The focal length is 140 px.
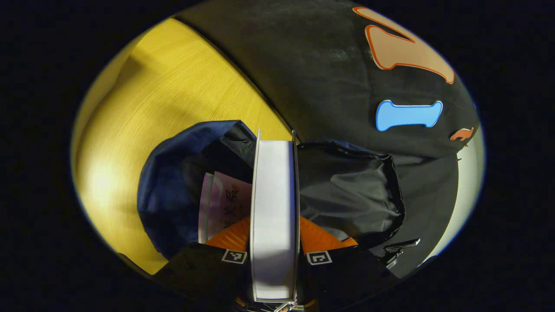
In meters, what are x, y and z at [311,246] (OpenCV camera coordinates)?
(0.025, 0.074, 0.080)

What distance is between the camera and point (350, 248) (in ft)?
0.208

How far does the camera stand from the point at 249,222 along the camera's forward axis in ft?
0.384

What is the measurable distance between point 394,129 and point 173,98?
0.634m

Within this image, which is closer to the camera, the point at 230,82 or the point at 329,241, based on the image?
the point at 329,241

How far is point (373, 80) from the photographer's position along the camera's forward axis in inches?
8.48

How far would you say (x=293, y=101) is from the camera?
1.172 feet

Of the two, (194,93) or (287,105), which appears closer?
(194,93)

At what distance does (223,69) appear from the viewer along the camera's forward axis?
248 millimetres

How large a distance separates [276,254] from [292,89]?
363mm

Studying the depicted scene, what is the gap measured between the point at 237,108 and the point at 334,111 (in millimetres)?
266

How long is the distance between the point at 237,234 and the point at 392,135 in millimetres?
597

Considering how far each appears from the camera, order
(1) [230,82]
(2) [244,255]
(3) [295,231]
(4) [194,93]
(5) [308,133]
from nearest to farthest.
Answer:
(2) [244,255]
(3) [295,231]
(4) [194,93]
(1) [230,82]
(5) [308,133]

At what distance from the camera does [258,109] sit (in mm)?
369

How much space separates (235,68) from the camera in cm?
27.6

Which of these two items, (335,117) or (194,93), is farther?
(335,117)

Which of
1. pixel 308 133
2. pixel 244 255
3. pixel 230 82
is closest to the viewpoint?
pixel 244 255

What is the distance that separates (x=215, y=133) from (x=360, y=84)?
32.9 centimetres

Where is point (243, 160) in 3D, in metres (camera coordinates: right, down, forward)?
(-0.059, 0.004, 0.237)

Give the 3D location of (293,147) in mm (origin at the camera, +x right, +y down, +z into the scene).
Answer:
(15, -11, 133)

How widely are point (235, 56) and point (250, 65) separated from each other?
50 mm

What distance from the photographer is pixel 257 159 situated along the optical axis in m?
0.127

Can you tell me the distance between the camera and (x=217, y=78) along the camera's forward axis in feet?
0.800
